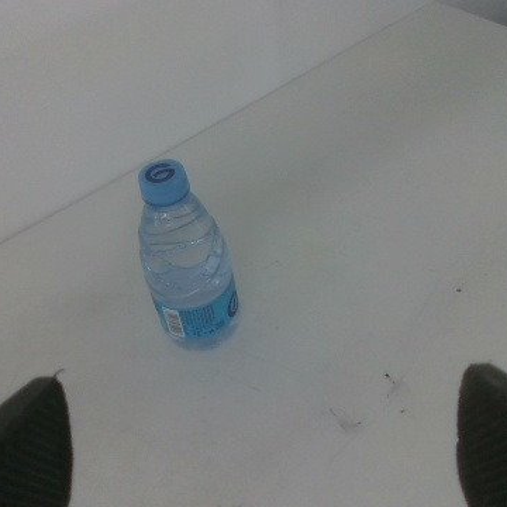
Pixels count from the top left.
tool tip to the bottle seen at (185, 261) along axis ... 0.305 m
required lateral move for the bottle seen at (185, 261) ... Left
